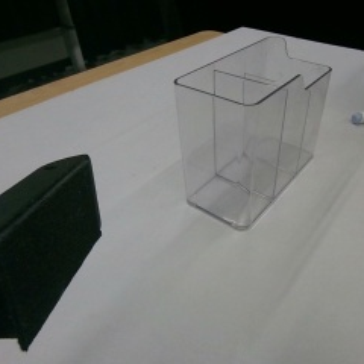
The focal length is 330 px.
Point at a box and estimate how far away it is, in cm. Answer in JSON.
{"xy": [252, 137], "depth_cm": 19.8}
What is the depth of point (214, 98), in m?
0.194
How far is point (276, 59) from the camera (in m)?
0.291
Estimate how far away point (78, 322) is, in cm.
19.3
